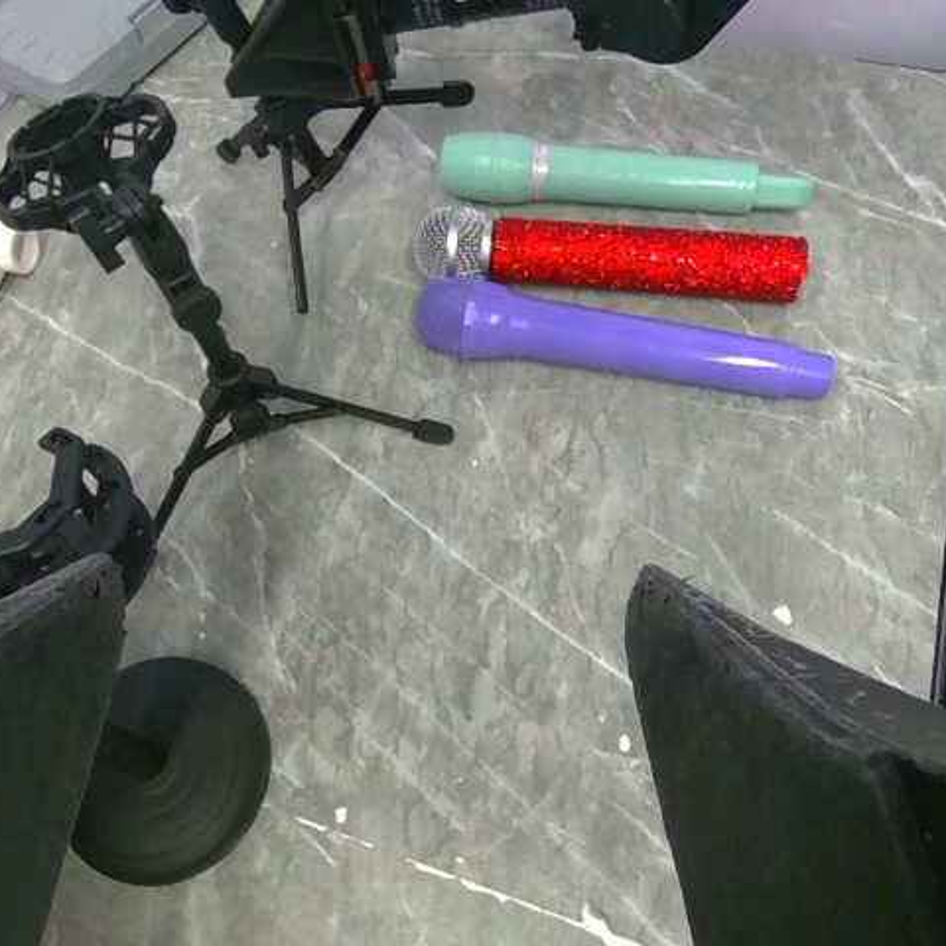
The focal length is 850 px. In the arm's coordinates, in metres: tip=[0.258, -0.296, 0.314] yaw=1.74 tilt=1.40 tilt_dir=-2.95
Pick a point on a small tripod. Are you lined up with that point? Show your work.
Small tripod: pixel (274, 129)
Where the gripper would land if it went straight down: (474, 816)
Error right in the picture ≈ -0.104 m
Error up in the picture ≈ 0.379 m
Picture right, in the arm's axes = (cos(yaw), sin(yaw)) = (cos(1.74), sin(1.74)) = (-0.168, 0.986)
Picture up, in the arm's axes = (-sin(yaw), cos(yaw)) = (-0.986, -0.168)
Move = error right × picture right + error up × picture up = -0.104 × (-0.168, 0.986) + 0.379 × (-0.986, -0.168) = (-0.356, -0.166) m
New position = tip + move = (0.258, -0.296) + (-0.356, -0.166) = (-0.098, -0.462) m
Length of the move = √((-0.356)² + (-0.166)²) = 0.393 m
Lined up (within 0.02 m)? 0.393 ≥ 0.02, so no
